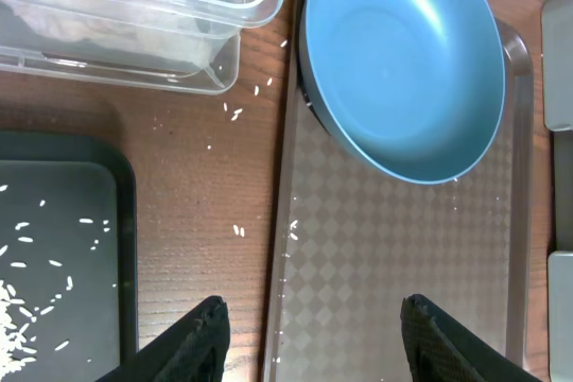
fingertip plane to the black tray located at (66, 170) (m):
0.11
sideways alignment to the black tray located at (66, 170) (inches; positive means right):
-6
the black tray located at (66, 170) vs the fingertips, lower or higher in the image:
higher
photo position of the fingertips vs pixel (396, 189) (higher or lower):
lower
